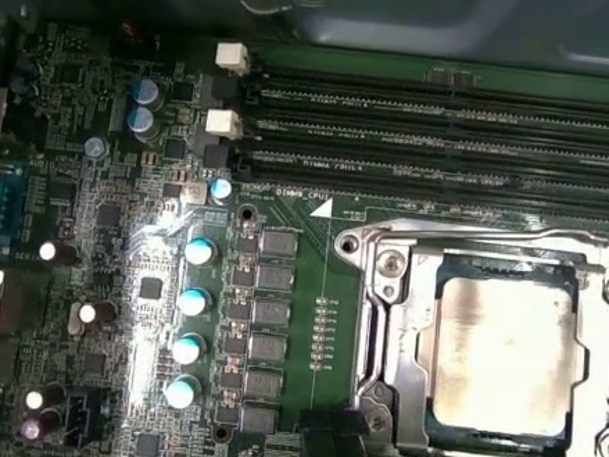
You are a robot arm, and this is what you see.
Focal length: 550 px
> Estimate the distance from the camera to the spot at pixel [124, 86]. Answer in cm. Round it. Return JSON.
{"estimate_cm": 18}
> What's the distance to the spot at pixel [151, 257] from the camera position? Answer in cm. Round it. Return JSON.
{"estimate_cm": 17}
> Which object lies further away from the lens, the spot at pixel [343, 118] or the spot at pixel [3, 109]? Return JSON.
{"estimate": "spot at pixel [343, 118]"}
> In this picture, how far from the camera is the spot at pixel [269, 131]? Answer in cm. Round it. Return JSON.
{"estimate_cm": 17}
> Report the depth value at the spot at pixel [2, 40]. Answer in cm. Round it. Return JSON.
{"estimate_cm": 17}
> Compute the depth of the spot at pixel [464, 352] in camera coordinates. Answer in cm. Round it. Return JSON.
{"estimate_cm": 16}
